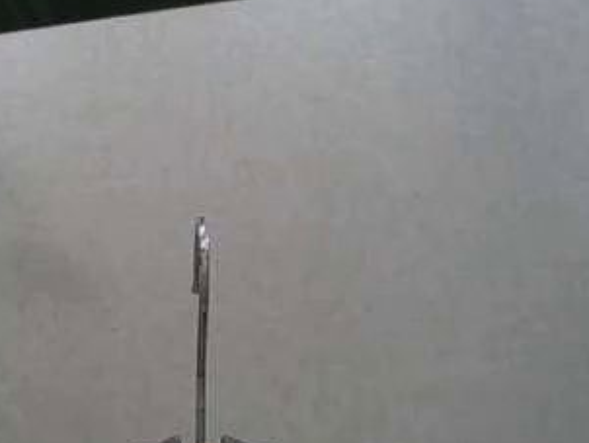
Operator: Length of the straight line joining point [6, 360] and point [549, 198] in feet? No need to be exact.
Robot: 3ft
Operator: Estimate the distance from the camera to point [252, 172]. (in feet) No need to be exact.
Robot: 5ft
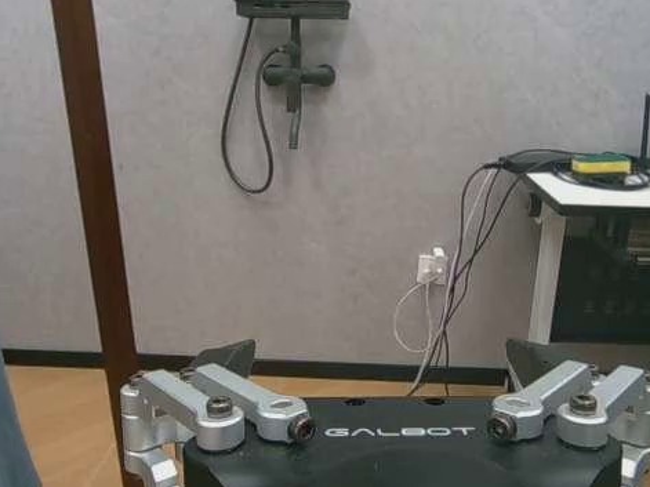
Operator: Length of the straight line joining the rack post at [89, 204] and point [337, 51] in feet? No need to be exact.
Robot: 3ft
Operator: Estimate the distance from the camera to point [79, 260]. (in feet) No need to be exact.
Robot: 5ft
